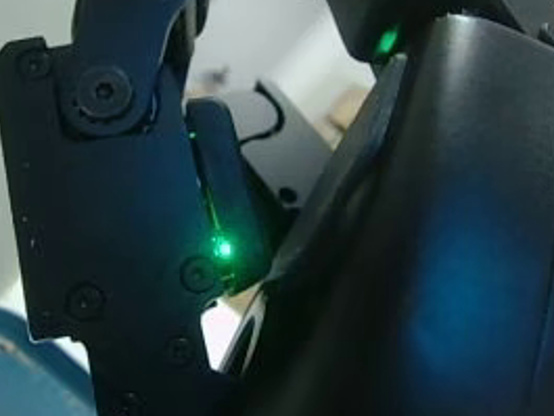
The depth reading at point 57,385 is 318 millimetres.
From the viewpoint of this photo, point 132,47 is 74 millimetres away.
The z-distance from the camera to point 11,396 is 288 millimetres.
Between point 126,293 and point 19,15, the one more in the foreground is point 126,293.
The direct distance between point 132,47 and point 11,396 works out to 261 millimetres.
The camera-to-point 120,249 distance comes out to 73 millimetres.
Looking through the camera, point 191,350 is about 73 millimetres away.
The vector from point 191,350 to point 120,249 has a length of 14 millimetres.
